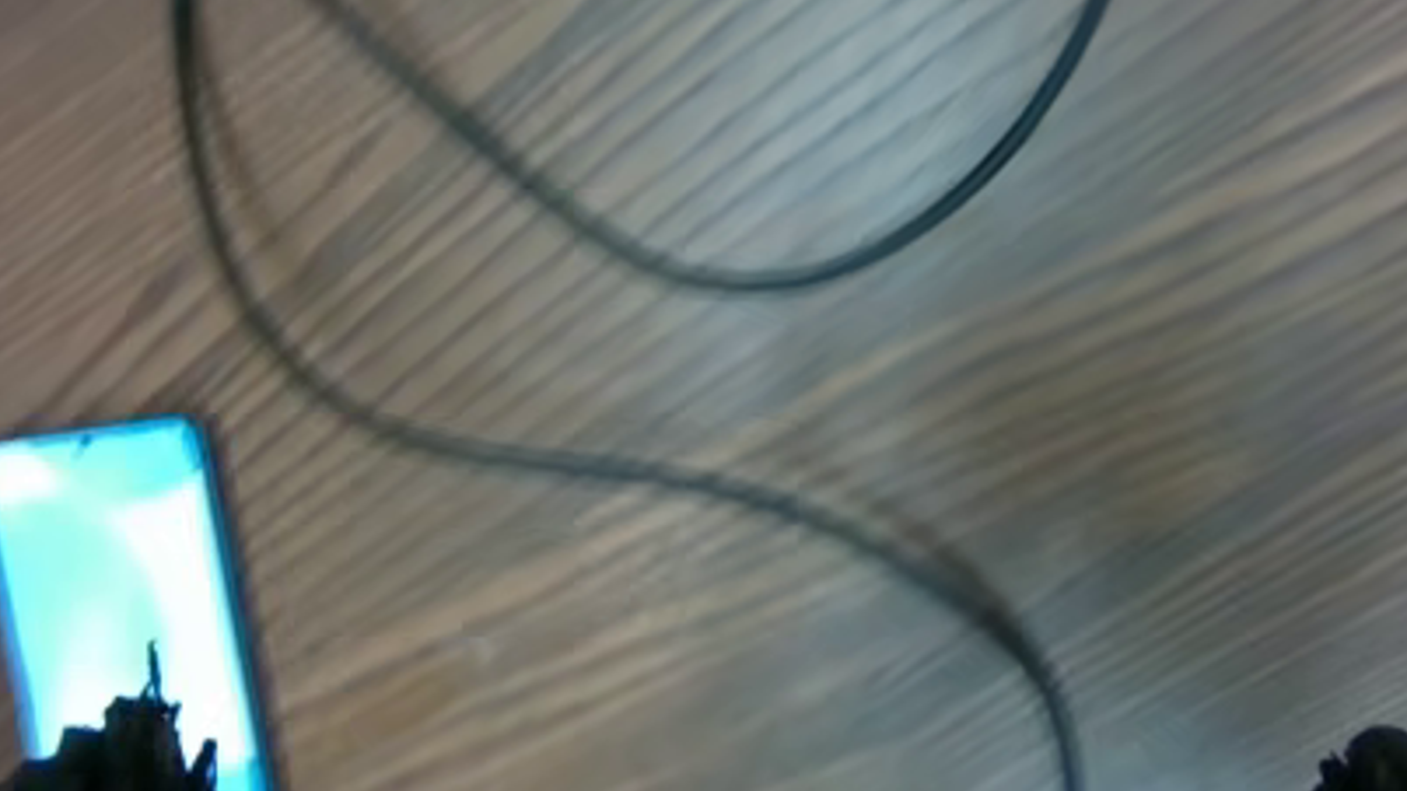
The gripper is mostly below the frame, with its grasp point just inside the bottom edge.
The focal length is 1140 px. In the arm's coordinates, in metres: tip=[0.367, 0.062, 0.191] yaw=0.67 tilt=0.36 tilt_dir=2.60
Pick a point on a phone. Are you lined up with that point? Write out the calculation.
Phone: at (110, 551)
Where the gripper would land: (894, 430)
Gap right in the image ≈ -0.222 m
Gap up in the image ≈ -0.041 m
Image right, in the arm's axes = (cos(yaw), sin(yaw)) = (cos(0.67), sin(0.67)) = (0.784, 0.621)
Image up, in the arm's axes = (-sin(yaw), cos(yaw)) = (-0.621, 0.784)
Move = gap right × image right + gap up × image up = -0.222 × (0.784, 0.621) + (-0.041) × (-0.621, 0.784) = (-0.149, -0.170) m
Target = tip + move = (0.367, 0.062) + (-0.149, -0.170) = (0.218, -0.108) m
Length of the move = √((-0.149)² + (-0.170)²) = 0.226 m
Lined up (within 0.02 m)? 0.226 ≥ 0.02, so no
